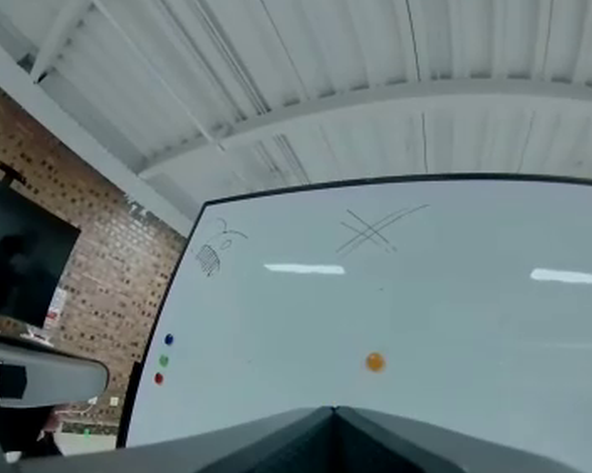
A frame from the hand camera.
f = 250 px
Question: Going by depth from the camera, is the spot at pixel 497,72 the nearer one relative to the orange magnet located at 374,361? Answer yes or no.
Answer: No

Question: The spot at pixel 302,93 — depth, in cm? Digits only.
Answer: 178.9

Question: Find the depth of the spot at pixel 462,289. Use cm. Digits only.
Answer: 38.4

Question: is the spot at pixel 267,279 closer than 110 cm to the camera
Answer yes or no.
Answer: Yes

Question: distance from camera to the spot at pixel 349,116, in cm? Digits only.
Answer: 168.5

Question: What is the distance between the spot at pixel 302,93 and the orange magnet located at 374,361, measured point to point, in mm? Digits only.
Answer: 1895

